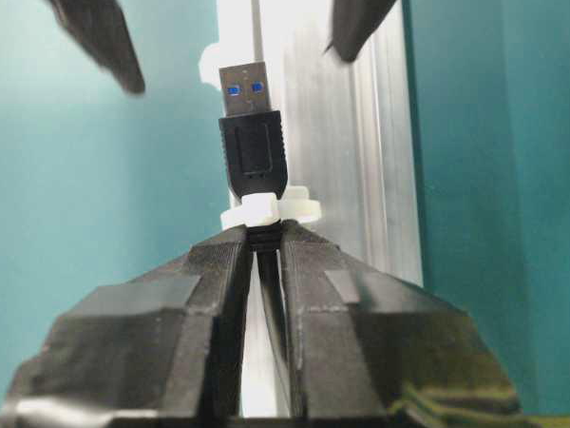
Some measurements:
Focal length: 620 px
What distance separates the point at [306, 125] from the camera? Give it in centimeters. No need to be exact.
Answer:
Looks like 23 centimeters.
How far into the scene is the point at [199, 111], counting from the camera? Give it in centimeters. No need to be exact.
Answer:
I'd estimate 23 centimeters.
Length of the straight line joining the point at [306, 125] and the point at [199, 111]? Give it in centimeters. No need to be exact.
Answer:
About 4 centimeters.
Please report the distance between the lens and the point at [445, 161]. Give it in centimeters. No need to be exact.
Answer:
Looks like 23 centimeters.
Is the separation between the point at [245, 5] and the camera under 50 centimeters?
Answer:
yes
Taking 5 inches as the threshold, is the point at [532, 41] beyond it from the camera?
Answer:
yes
